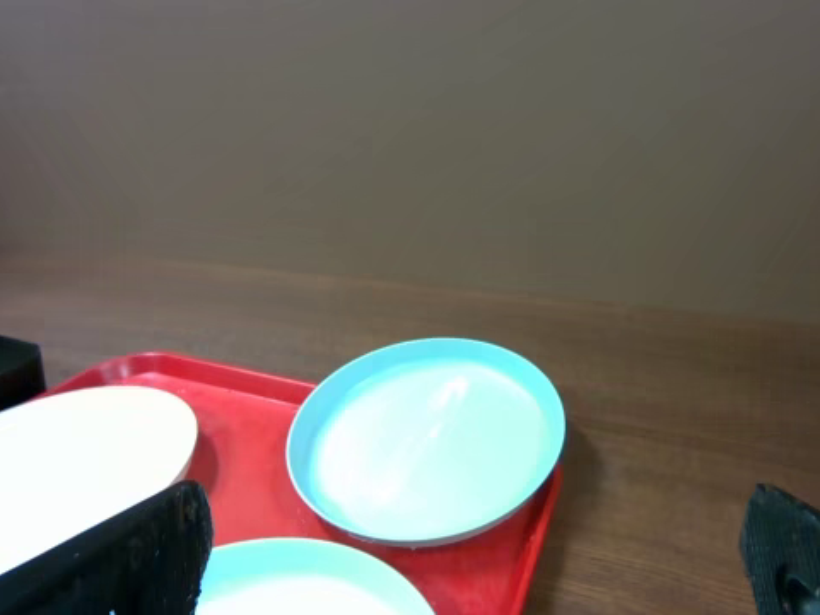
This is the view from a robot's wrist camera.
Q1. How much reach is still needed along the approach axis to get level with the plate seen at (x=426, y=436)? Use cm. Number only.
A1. 24.6

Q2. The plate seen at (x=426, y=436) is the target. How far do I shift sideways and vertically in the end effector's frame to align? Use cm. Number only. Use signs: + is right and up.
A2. -3.7, -17.6

